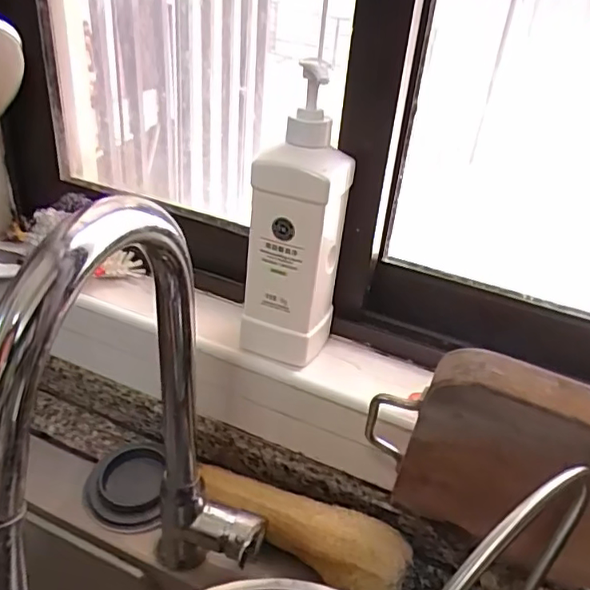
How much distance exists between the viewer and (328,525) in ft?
1.814

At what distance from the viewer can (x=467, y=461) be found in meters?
0.425

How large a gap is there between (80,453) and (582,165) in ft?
2.478

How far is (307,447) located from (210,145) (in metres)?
1.680

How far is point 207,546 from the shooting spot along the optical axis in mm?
547

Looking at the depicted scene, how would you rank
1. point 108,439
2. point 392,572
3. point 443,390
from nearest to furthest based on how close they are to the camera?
point 443,390
point 392,572
point 108,439

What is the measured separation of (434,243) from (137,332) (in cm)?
51.6

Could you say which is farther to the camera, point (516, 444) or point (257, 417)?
point (257, 417)

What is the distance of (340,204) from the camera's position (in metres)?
0.547

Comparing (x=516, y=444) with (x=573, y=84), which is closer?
(x=516, y=444)

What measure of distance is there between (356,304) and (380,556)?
25.6cm

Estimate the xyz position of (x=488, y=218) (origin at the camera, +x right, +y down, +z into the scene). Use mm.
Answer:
(306, -120, 921)

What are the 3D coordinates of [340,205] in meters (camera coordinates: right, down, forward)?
(0.043, -0.084, 0.547)

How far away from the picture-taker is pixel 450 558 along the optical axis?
1.899ft

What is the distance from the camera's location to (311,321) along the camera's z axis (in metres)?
0.565

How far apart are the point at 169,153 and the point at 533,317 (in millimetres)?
1703

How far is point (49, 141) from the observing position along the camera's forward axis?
74.2 cm

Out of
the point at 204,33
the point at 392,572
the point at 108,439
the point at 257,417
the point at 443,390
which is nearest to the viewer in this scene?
the point at 443,390

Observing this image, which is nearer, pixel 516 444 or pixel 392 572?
pixel 516 444

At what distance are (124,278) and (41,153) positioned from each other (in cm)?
20.5

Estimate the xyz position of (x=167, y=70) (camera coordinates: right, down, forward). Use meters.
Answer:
(-0.393, -0.690, 1.798)

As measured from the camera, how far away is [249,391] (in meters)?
0.621

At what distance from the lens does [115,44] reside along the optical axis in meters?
1.566
